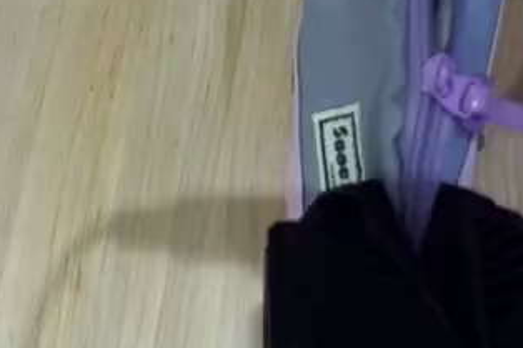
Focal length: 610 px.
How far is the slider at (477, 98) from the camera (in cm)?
17.9
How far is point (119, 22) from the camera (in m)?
0.30
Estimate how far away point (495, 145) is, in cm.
27.1
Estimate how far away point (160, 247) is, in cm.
27.7
